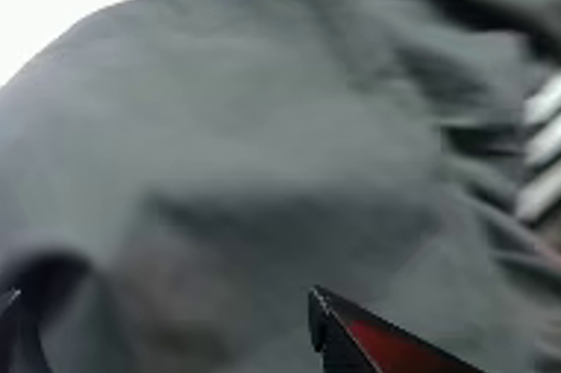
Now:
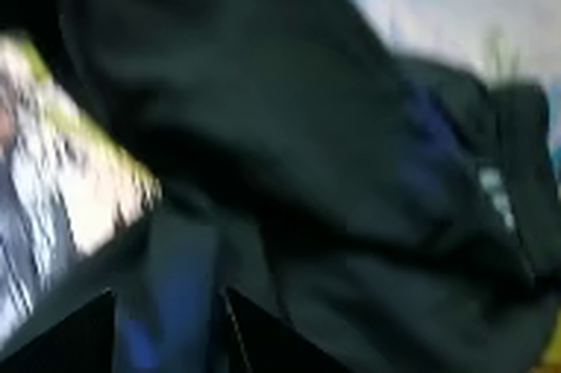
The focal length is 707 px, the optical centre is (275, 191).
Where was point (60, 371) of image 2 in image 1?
on the gripper
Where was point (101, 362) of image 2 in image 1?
on the gripper
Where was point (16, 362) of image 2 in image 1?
on the gripper
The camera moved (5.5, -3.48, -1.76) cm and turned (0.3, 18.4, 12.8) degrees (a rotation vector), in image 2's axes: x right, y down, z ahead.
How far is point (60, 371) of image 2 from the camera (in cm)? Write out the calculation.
Same point in image 1: it moves with the camera, so can't triangulate
Estimated depth ≈ 11.4 cm
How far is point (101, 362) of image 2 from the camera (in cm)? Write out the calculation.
Same point in image 1: it moves with the camera, so can't triangulate
Estimated depth ≈ 13.9 cm
